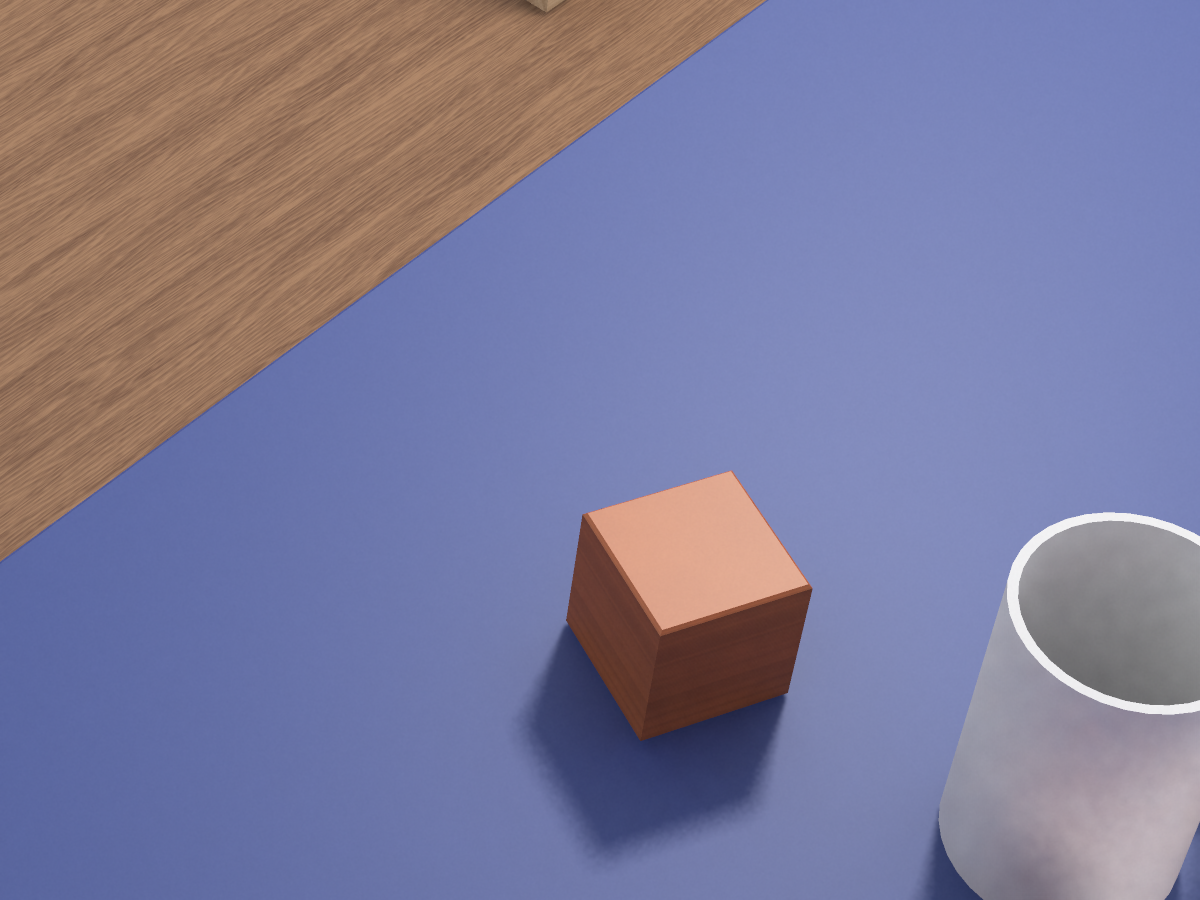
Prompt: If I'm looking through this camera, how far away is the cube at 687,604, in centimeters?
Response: 88.8 cm.

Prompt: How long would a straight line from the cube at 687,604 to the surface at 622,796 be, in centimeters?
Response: 5.9 cm.

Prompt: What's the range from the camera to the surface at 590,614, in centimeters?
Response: 92.3 cm.

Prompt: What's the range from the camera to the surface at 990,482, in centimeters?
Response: 100.2 cm.

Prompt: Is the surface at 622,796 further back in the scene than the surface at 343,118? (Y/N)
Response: N.

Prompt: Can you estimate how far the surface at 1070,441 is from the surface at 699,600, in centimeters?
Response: 18.3 cm.

